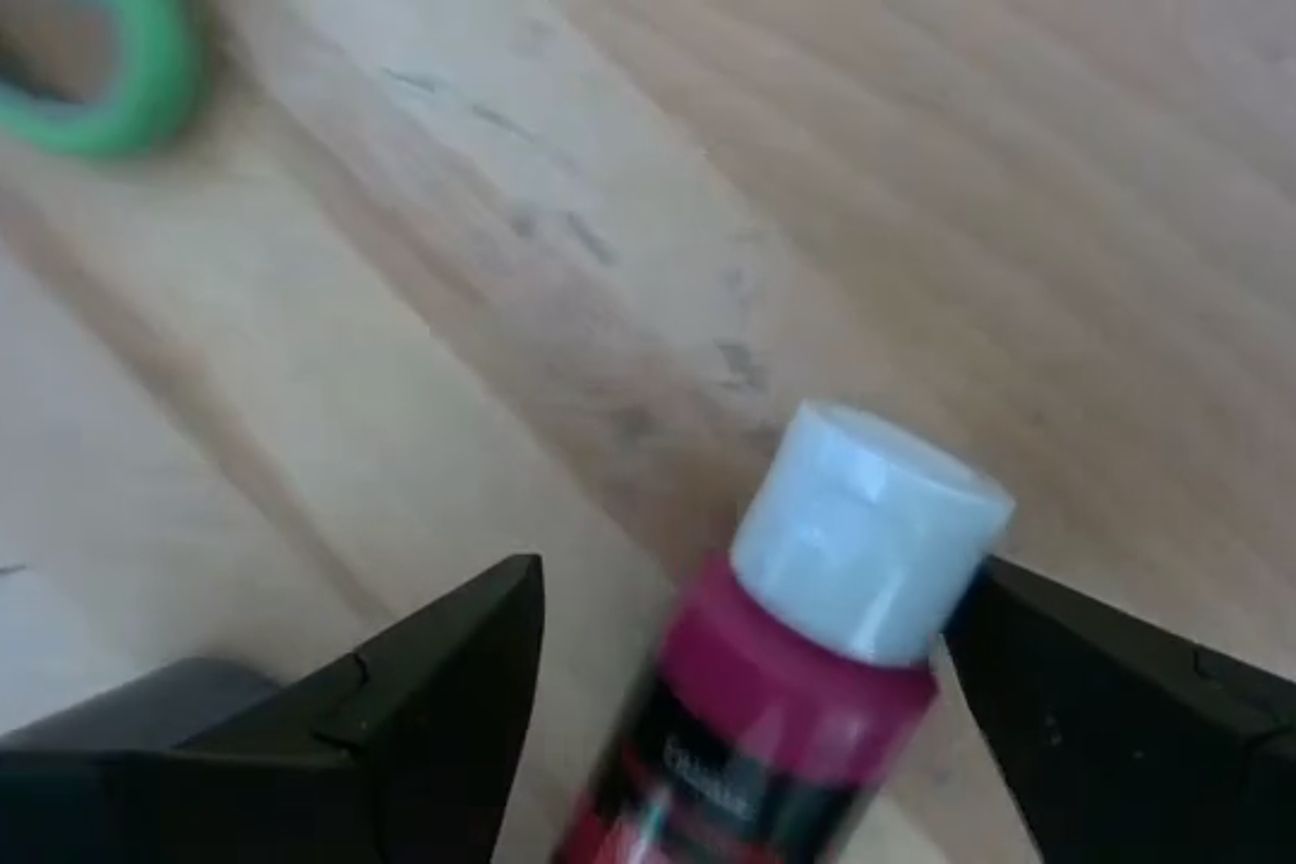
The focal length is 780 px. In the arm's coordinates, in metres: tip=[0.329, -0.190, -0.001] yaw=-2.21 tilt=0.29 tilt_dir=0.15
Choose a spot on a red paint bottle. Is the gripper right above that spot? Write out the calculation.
Red paint bottle: pixel (793, 661)
Going straight down, the gripper lands at: (737, 574)
Error right in the image ≈ 0.009 m
Error up in the image ≈ -0.002 m
Image right, in the arm's axes = (cos(yaw), sin(yaw)) = (cos(-2.21), sin(-2.21)) = (-0.597, -0.803)
Image up, in the arm's axes = (-sin(yaw), cos(yaw)) = (0.803, -0.597)
Move = error right · image right + error up · image up = 0.009 · (-0.597, -0.803) + (-0.002) · (0.803, -0.597) = (-0.007, -0.006) m
Goal = tip + move = (0.329, -0.190) + (-0.007, -0.006) = (0.322, -0.196) m
Length of the move = √((-0.007)² + (-0.006)²) = 0.009 m
Lined up (within 0.02 m)? 0.009 < 0.02, so yes
